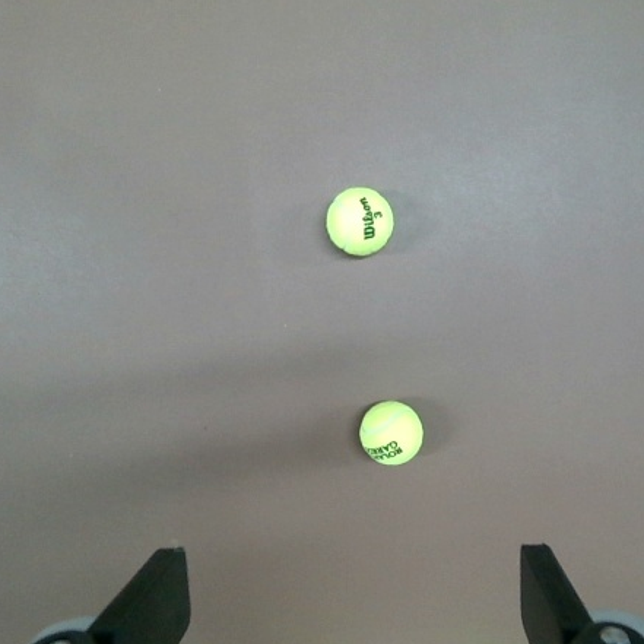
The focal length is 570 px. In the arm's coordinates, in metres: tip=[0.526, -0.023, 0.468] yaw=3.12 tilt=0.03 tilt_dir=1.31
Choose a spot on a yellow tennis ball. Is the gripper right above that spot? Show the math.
Yellow tennis ball: pixel (361, 222)
Where the gripper would land: (380, 343)
Offset right in the image ≈ -0.017 m
Offset up in the image ≈ 0.127 m
Image right, in the arm's axes = (cos(yaw), sin(yaw)) = (cos(3.12), sin(3.12)) = (-1.000, 0.022)
Image up, in the arm's axes = (-sin(yaw), cos(yaw)) = (-0.022, -1.000)
Move = offset right * image right + offset up * image up = -0.017 * (-1.000, 0.022) + 0.127 * (-0.022, -1.000) = (0.014, -0.127) m
Goal = tip + move = (0.526, -0.023) + (0.014, -0.127) = (0.540, -0.150) m
Length of the move = sqrt(0.014^2 + (-0.127)^2) = 0.128 m
Lined up (within 0.02 m)? 0.128 >= 0.02, so no
